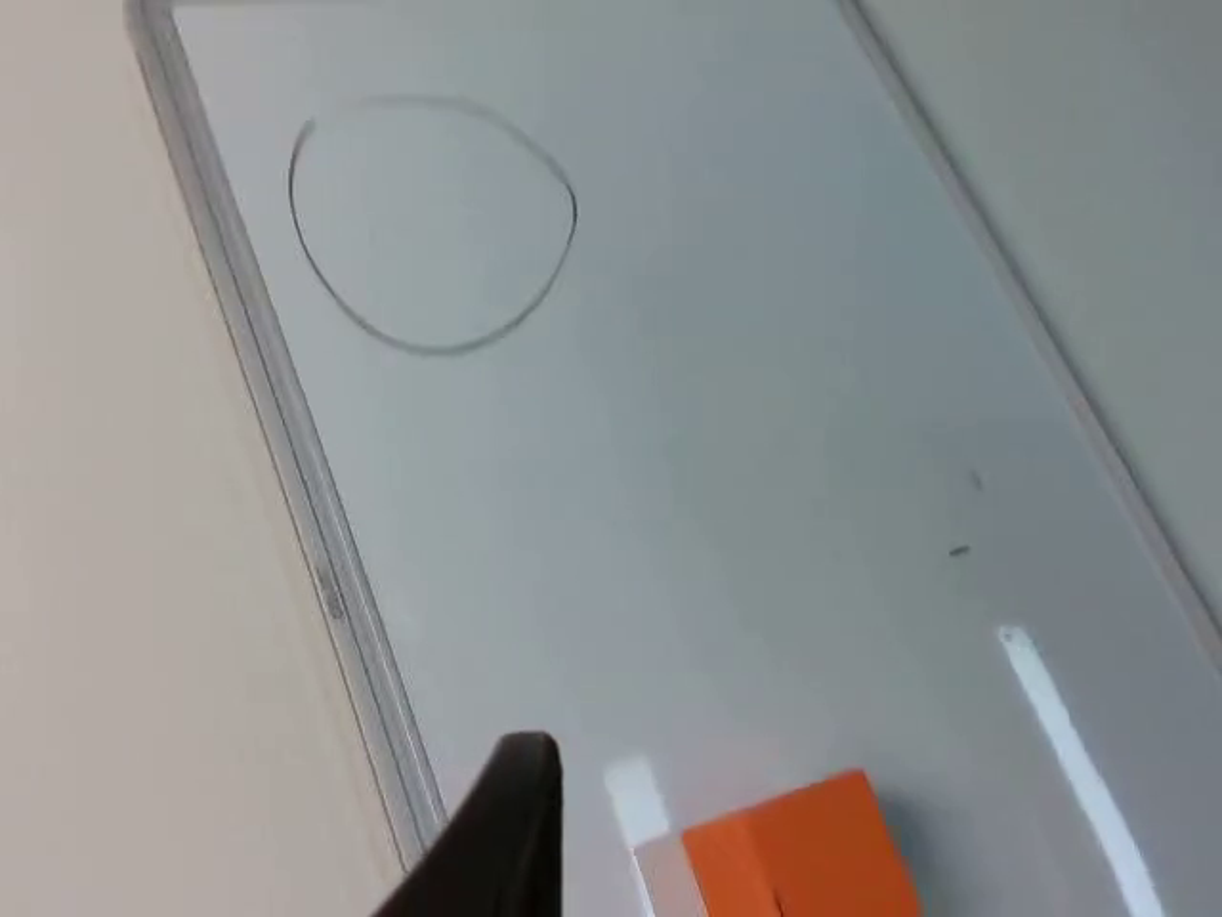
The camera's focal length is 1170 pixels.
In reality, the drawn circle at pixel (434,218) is 0.13 meters wide.
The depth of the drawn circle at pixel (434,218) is 0.52 meters.
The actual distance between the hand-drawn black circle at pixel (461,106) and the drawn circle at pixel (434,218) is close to 0.07 meters.
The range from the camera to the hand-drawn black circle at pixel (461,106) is 0.56 meters.
